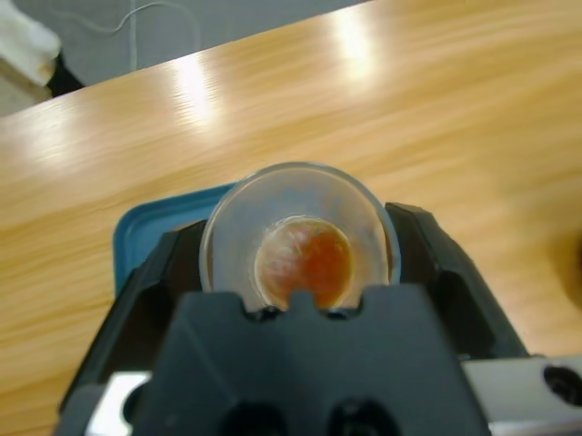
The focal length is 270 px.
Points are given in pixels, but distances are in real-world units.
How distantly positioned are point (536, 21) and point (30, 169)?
0.61 metres

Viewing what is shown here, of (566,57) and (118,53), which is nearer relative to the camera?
(566,57)

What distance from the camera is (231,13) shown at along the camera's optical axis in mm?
1298

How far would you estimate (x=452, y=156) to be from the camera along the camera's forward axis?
266 millimetres

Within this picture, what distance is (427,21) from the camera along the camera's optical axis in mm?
304

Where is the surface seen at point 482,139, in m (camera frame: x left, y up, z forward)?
(-0.184, 0.096, 0.267)

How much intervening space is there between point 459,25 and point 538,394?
1.293 feet

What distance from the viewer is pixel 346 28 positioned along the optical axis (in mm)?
311

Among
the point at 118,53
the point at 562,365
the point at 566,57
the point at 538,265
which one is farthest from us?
the point at 118,53

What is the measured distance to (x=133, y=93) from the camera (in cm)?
31.8

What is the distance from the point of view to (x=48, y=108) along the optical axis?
326 mm

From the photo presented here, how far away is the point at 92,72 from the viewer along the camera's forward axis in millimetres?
1293

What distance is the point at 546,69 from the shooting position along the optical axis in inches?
10.94

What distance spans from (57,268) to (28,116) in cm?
20.9

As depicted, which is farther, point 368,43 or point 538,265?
point 368,43

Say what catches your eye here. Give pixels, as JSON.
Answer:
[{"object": "coffee", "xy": [304, 265]}, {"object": "small clear glass tumbler", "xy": [298, 238]}]

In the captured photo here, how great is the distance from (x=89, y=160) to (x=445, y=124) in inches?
15.29

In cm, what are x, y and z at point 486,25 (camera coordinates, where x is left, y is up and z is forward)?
(-21.3, 23.7, 29.6)
